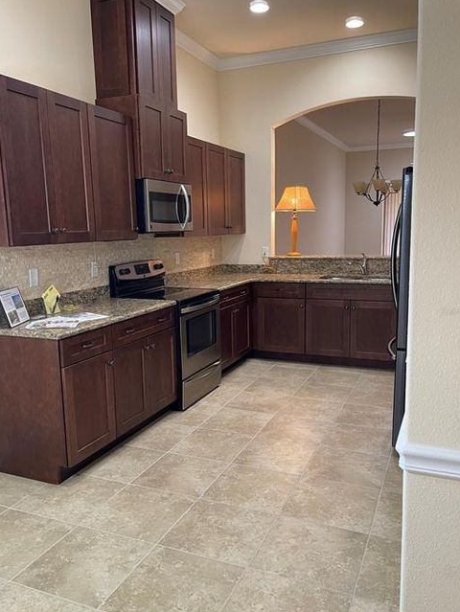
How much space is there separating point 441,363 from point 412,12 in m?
4.28

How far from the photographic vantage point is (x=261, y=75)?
5.61 metres

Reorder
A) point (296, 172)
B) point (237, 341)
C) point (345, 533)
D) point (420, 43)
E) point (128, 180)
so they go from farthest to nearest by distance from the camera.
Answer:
point (296, 172), point (237, 341), point (128, 180), point (345, 533), point (420, 43)

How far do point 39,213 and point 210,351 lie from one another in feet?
6.47

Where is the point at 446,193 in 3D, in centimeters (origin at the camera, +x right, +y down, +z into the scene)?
(50, -26, 120)

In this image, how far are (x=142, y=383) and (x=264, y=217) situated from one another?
2947mm

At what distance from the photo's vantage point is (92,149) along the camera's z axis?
11.2 ft

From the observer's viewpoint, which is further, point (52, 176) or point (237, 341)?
point (237, 341)

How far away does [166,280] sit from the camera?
4.97 m

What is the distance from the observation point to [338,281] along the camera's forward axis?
5.08 meters

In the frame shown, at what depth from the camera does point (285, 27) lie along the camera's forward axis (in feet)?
15.6

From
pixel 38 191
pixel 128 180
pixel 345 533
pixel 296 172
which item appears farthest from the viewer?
pixel 296 172

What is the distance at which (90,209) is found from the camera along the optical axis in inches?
134

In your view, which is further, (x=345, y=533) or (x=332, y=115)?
(x=332, y=115)

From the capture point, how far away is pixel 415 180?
4.02ft

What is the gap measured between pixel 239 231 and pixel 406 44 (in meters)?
2.44

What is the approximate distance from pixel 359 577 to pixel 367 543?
245mm

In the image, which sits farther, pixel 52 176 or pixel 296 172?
pixel 296 172

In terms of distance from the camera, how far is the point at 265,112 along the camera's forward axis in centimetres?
565

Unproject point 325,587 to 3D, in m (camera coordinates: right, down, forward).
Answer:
(0.38, 1.13, 2.05)

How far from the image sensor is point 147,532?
243 cm

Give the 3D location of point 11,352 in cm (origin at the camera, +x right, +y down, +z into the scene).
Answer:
(-123, 27, 289)

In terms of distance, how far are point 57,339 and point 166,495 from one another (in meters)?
1.03
